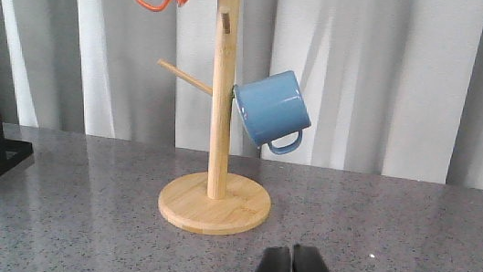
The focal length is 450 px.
Prompt: Check this for me: is the cup wider than 10 cm? Yes or no?
Response: No.

Prompt: To bring the cup over to the wooden mug tree, does the robot need to move it down or up in the image?
Response: Down.

